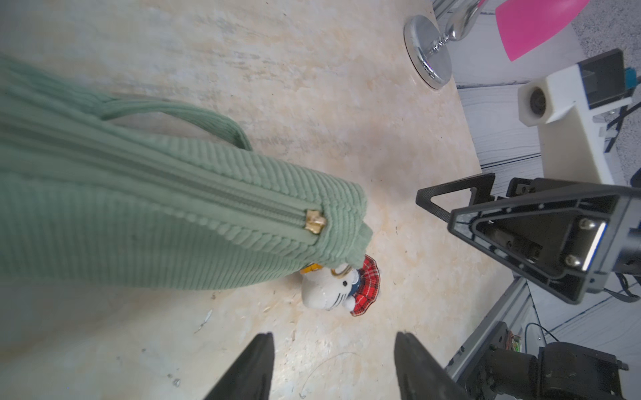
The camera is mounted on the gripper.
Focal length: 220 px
Prompt: Say which is nearer to the lens: point (x=329, y=248) or point (x=591, y=288). Use a full sentence.
Response: Between point (x=329, y=248) and point (x=591, y=288), the lens is nearest to point (x=329, y=248).

Prompt: Please give distance of point (x=121, y=303) from point (x=329, y=248). Report lengths in inches. Use a full sentence.
Response: The straight-line distance between point (x=121, y=303) and point (x=329, y=248) is 5.8 in.

Prompt: Could you estimate how far point (x=548, y=254) is from the camera, in inches? Use a full sentence.
Response: The camera sees point (x=548, y=254) at a depth of 5.5 in.

Prompt: For this image, determine the depth of point (x=121, y=303). Report lengths in inches. Use a full sentence.
Response: The z-distance from the camera to point (x=121, y=303) is 5.7 in.

Prompt: What's farther from the viewpoint: point (x=368, y=336) or point (x=119, y=123)? Use a full sentence.
Response: Of point (x=368, y=336) and point (x=119, y=123), the one sitting further away is point (x=368, y=336).

Prompt: Point (x=489, y=250) — depth, in inches? Use a full sentence.
Response: The estimated depth of point (x=489, y=250) from the camera is 5.9 in.

Prompt: Point (x=548, y=254) from point (x=591, y=288), distance, in inches? Use a full sentence.
Response: The 3D distance between point (x=548, y=254) and point (x=591, y=288) comes to 1.0 in.

